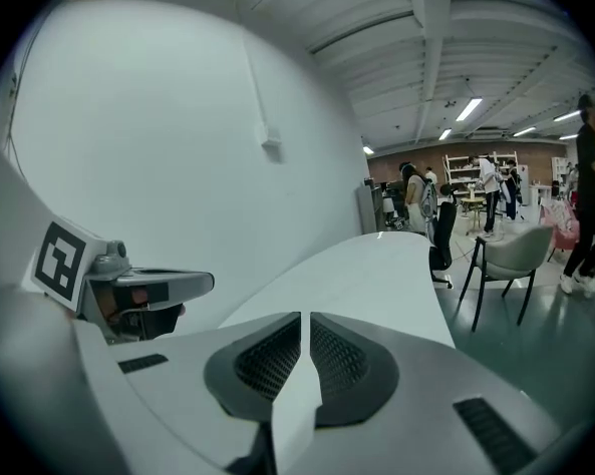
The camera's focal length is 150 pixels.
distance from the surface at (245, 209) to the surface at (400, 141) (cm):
590.7
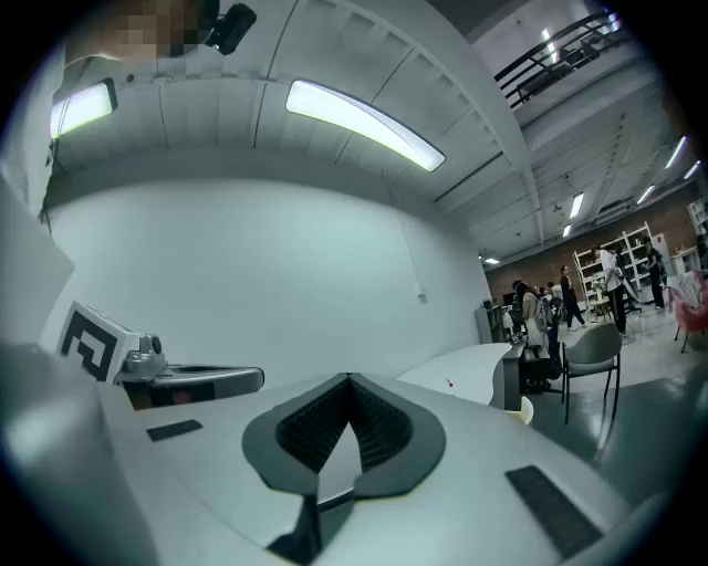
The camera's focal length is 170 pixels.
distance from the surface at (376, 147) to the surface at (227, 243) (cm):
139.5
